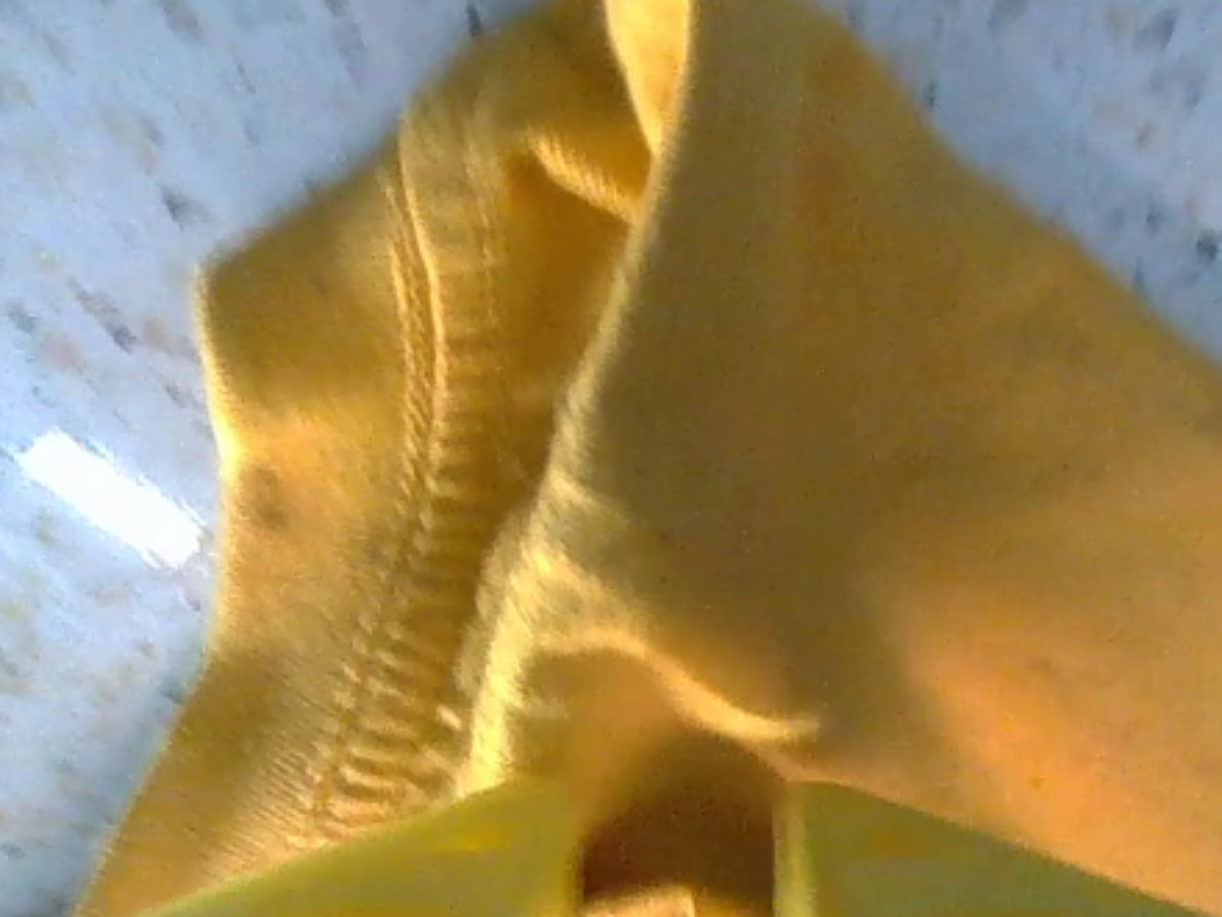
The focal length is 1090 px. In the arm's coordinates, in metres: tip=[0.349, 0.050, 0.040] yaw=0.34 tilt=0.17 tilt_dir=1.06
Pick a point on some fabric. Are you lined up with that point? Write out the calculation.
Fabric: pixel (695, 457)
Going straight down, the gripper lands at: (670, 808)
Offset right in the image ≈ 0.003 m
Offset up in the image ≈ 0.034 m
Image right, in the arm's axes = (cos(yaw), sin(yaw)) = (cos(0.34), sin(0.34)) = (0.943, 0.333)
Image up, in the arm's axes = (-sin(yaw), cos(yaw)) = (-0.333, 0.943)
Move = offset right × image right + offset up × image up = 0.003 × (0.943, 0.333) + 0.034 × (-0.333, 0.943) = (-0.008, 0.033) m
Goal = tip + move = (0.349, 0.050) + (-0.008, 0.033) = (0.341, 0.083) m
Distance to move = √((-0.008)² + 0.033²) = 0.034 m
Lined up (within 0.02 m)? 0.034 ≥ 0.02, so no
